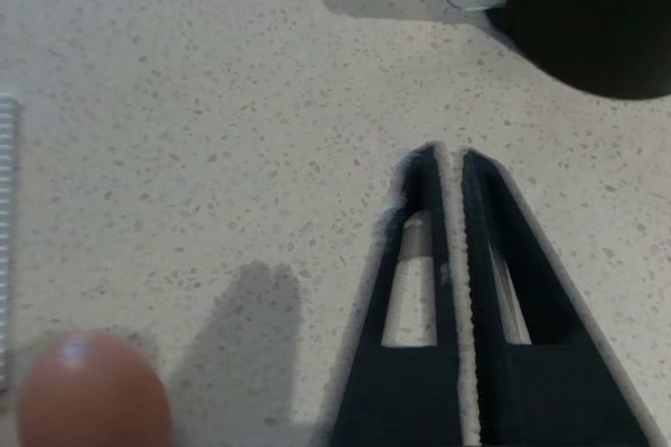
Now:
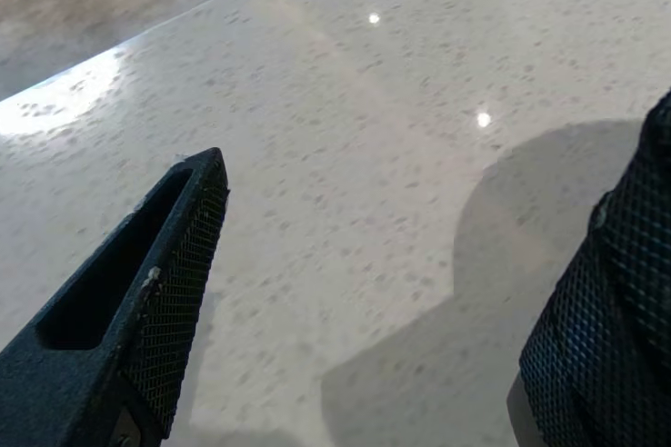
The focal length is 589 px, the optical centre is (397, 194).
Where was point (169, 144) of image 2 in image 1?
out of view
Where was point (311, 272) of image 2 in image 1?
out of view
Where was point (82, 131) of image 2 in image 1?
out of view
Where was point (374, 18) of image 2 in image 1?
out of view
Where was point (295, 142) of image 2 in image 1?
out of view
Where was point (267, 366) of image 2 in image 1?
out of view
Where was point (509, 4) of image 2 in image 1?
out of view
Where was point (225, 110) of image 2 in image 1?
out of view
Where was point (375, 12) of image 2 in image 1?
out of view
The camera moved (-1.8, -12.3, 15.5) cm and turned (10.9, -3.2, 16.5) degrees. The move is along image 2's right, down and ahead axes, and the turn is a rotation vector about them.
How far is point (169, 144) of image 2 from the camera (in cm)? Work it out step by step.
Match in image 1: out of view, so can't triangulate
Depth by eye ≈ 24.1 cm
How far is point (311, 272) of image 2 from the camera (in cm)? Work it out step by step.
Match in image 1: out of view, so can't triangulate
Depth by eye ≈ 20.2 cm
